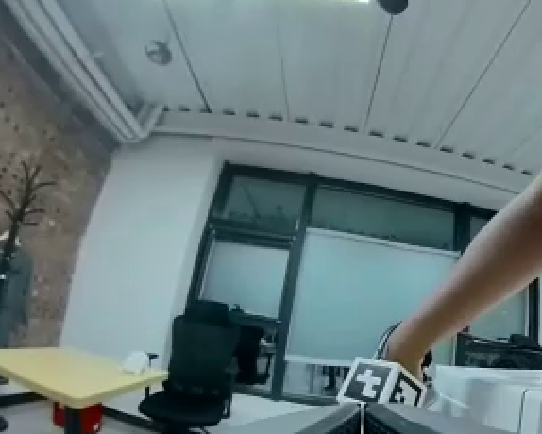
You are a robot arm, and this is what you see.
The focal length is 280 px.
* **black office chair (x, y):** <203, 359>
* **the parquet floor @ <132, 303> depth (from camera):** not in this picture
